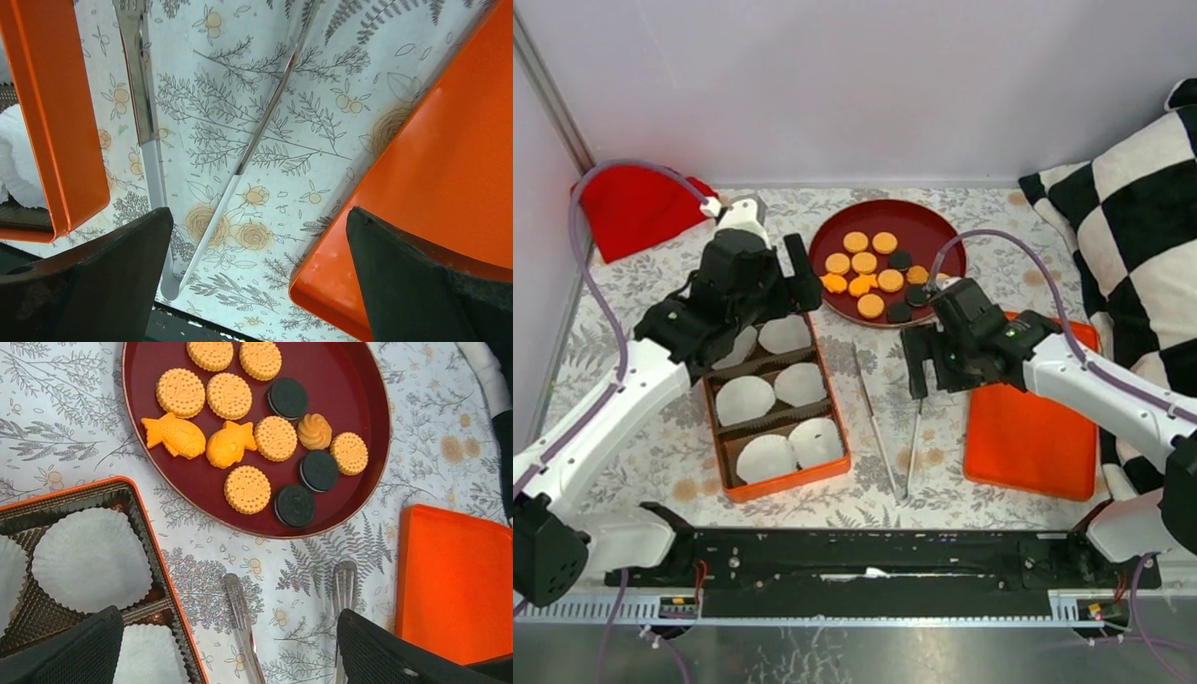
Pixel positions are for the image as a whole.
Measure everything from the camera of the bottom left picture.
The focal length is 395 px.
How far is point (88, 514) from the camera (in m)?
0.335
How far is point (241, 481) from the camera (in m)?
0.390
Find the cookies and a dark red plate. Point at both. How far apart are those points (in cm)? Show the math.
Cookies: at (275, 438), depth: about 40.9 cm
Dark red plate: at (346, 383), depth: about 46.8 cm
Offset across the image: about 12.4 cm
Depth offset = 46.8 - 40.9 = 5.9 cm
Straight-line distance = sqrt(offset across the image^2 + depth offset^2) = sqrt(12.4^2 + 5.9^2) = 13.7 cm
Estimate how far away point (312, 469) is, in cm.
42.1
